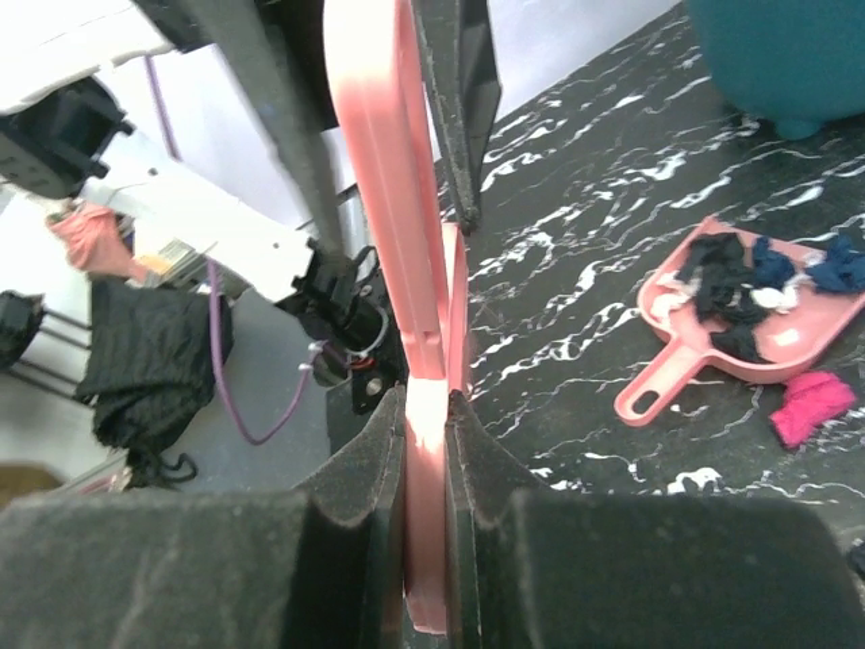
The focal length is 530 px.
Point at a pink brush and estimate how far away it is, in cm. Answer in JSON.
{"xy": [371, 41], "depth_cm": 6.1}
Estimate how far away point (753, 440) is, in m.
0.372
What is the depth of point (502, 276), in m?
0.583
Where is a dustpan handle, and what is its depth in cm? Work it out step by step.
Position in the image: (677, 364)
Edges: (623, 419), (691, 349)
Apparent span = √((691 − 623)² + (419 − 349)²) = 98 px
Physical span ≈ 7.4 cm
Depth = focal length × physical span / apparent span = 530 × 7.4 / 98 = 40.0 cm
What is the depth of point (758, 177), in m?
0.467
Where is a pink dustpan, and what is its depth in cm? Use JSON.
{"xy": [794, 338], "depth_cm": 38.0}
